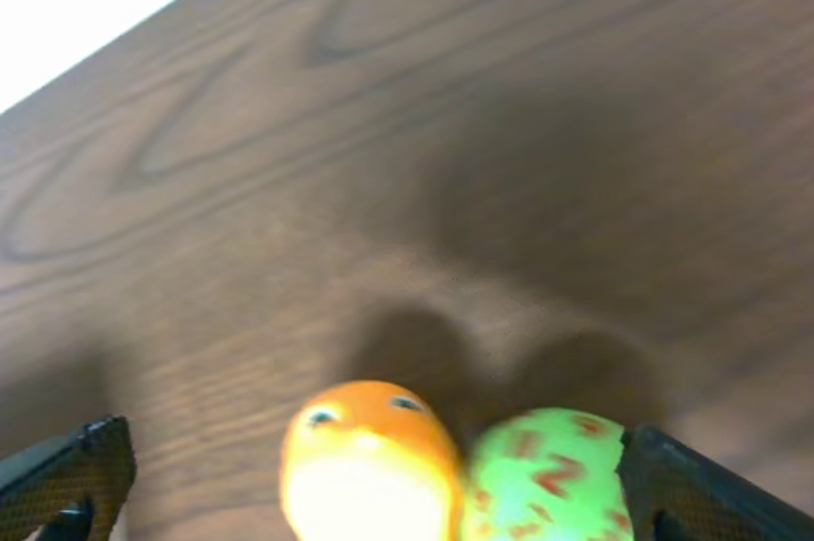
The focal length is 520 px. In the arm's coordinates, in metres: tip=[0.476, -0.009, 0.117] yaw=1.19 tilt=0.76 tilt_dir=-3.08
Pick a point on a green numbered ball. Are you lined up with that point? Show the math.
Green numbered ball: pixel (544, 504)
Spot straight below the gripper: (491, 429)
Error right in the image ≈ 0.024 m
Error up in the image ≈ -0.015 m
Image right, in the arm's axes = (cos(yaw), sin(yaw)) = (cos(1.19), sin(1.19)) = (0.372, 0.928)
Image up, in the arm's axes = (-sin(yaw), cos(yaw)) = (-0.928, 0.372)
Move = error right × image right + error up × image up = 0.024 × (0.372, 0.928) + (-0.015) × (-0.928, 0.372) = (0.023, 0.017) m
Target = tip + move = (0.476, -0.009) + (0.023, 0.017) = (0.499, 0.008) m
Distance to move = √(0.023² + 0.017²) = 0.029 m
Lined up (within 0.02 m)? 0.029 ≥ 0.02, so no
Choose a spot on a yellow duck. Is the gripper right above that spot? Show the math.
Yellow duck: pixel (371, 498)
Spot straight below the gripper: (491, 429)
Error right in the image ≈ -0.024 m
Error up in the image ≈ -0.017 m
Image right, in the arm's axes = (cos(yaw), sin(yaw)) = (cos(1.19), sin(1.19)) = (0.372, 0.928)
Image up, in the arm's axes = (-sin(yaw), cos(yaw)) = (-0.928, 0.372)
Move = error right × image right + error up × image up = -0.024 × (0.372, 0.928) + (-0.017) × (-0.928, 0.372) = (0.007, -0.029) m
Target = tip + move = (0.476, -0.009) + (0.007, -0.029) = (0.483, -0.038) m
Distance to move = √(0.007² + (-0.029)²) = 0.030 m
Lined up (within 0.02 m)? 0.030 ≥ 0.02, so no
